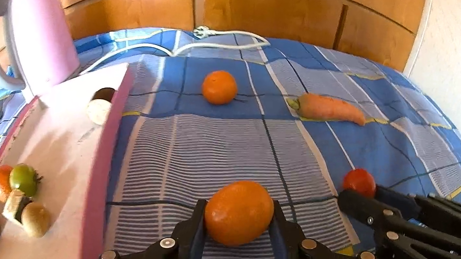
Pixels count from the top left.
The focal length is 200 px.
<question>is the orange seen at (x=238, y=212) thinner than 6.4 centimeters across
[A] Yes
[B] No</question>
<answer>A</answer>
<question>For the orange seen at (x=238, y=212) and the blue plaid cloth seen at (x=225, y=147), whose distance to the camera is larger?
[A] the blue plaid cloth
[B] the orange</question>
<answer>A</answer>
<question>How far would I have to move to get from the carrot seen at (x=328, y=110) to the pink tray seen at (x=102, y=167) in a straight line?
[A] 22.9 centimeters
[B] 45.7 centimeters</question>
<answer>A</answer>
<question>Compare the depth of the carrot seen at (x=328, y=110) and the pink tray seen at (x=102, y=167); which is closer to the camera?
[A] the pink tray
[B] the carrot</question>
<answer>A</answer>
